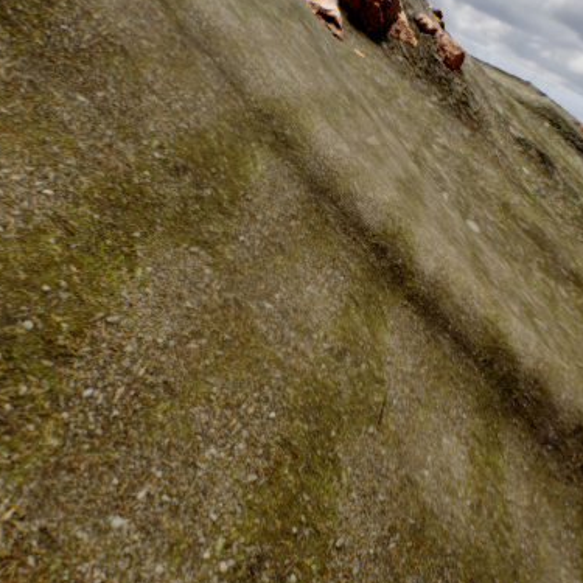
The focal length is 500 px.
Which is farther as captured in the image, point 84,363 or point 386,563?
point 386,563

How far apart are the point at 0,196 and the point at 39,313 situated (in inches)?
47.2

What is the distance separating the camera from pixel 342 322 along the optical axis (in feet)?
24.9

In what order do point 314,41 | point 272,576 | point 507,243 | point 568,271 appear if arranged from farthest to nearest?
1. point 568,271
2. point 507,243
3. point 314,41
4. point 272,576

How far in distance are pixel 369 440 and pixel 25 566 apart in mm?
3990

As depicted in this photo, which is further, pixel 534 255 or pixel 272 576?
pixel 534 255

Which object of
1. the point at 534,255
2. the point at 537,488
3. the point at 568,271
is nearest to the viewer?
the point at 537,488

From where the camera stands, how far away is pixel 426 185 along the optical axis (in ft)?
59.2

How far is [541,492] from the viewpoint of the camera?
923 centimetres

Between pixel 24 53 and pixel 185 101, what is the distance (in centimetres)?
205

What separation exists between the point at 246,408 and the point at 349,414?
64.8 inches

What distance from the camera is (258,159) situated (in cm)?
780

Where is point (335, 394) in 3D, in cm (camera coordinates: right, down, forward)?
(60, 130, 665)

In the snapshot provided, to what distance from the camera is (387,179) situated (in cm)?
1226

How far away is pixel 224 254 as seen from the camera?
6520 mm

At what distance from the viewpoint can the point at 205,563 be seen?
461 centimetres

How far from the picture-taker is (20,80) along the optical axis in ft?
18.2

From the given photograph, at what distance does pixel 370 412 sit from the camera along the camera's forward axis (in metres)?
6.91

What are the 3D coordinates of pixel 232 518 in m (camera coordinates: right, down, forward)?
(-0.50, 2.03, 4.93)

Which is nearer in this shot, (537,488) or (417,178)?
(537,488)

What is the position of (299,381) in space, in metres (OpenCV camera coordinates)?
(0.13, 1.07, 6.31)

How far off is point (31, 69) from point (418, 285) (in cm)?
717

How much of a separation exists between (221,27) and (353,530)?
8656 millimetres
